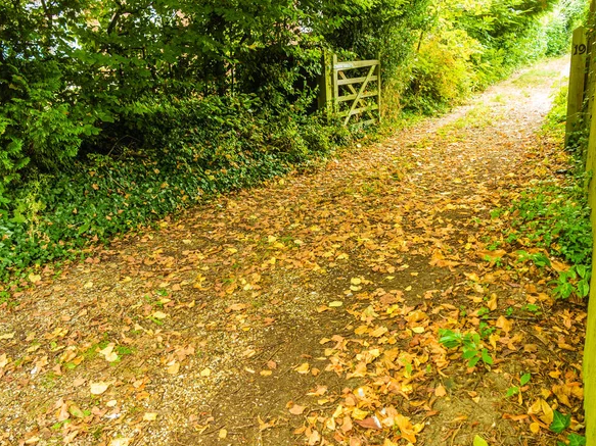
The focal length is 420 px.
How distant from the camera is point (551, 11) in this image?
23.5 meters

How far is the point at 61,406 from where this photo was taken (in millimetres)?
3426

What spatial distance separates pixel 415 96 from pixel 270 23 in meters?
7.27

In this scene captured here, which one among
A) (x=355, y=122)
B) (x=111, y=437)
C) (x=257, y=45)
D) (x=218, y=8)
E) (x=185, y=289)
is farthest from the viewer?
(x=355, y=122)

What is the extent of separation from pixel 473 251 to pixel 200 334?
3108mm

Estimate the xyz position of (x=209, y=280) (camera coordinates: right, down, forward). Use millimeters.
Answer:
(-1085, 699, 5144)

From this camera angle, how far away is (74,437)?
3.14m

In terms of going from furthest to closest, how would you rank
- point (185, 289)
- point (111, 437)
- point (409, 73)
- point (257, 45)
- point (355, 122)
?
point (409, 73), point (355, 122), point (257, 45), point (185, 289), point (111, 437)

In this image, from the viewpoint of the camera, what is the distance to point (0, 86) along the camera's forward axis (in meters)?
5.60

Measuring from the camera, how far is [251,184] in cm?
839

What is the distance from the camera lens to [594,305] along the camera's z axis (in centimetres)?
244

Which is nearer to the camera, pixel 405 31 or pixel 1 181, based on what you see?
pixel 1 181

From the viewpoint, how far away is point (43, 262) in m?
5.56

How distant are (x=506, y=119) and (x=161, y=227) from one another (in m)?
9.71

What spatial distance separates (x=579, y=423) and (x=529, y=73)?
20.7 metres

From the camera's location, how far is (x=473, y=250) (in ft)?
15.7

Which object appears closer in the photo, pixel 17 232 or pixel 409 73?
pixel 17 232

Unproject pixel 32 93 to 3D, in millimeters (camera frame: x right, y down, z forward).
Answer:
(-3443, -1681, 5484)

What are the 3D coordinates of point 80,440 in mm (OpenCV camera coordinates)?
(-1611, 1611, 3115)

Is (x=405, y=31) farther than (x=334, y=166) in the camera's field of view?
Yes

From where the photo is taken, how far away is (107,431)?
3.18 meters

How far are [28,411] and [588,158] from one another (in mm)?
6325

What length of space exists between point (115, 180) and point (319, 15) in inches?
244
